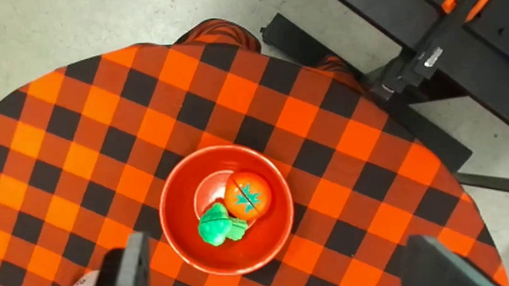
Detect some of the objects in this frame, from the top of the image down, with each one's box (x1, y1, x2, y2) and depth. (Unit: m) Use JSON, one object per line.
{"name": "red bowl", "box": [160, 145, 294, 275], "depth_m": 0.612}
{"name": "toy tomato", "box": [224, 172, 271, 221], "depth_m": 0.571}
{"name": "green toy vegetable", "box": [198, 203, 248, 246], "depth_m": 0.579}

